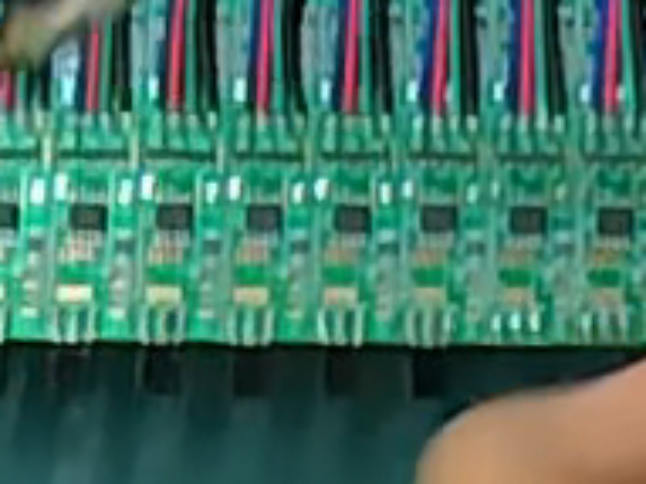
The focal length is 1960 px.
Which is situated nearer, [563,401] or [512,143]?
[563,401]

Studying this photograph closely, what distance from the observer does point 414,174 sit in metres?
0.270

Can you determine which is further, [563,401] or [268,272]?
[268,272]

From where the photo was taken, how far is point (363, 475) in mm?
296

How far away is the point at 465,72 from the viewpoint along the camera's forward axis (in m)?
0.273

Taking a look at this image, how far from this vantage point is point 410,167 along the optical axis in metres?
0.270

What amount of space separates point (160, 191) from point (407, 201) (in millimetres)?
34

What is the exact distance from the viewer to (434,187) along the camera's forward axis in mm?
269

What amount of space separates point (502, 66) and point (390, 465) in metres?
0.065

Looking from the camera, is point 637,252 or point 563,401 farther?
point 637,252

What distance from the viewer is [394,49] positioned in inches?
10.83

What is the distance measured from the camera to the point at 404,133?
0.272 m

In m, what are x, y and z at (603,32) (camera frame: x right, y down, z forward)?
(0.039, -0.029, 0.273)

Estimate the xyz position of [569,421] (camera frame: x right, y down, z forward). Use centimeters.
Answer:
(2.8, 2.1, 22.5)

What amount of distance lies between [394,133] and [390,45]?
0.013 metres

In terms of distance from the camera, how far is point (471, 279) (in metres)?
0.266

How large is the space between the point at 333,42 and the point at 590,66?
3.6 cm

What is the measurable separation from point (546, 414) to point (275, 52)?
0.247 ft

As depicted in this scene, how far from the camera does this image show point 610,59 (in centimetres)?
27.2

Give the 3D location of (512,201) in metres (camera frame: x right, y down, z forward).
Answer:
(0.026, -0.006, 0.268)
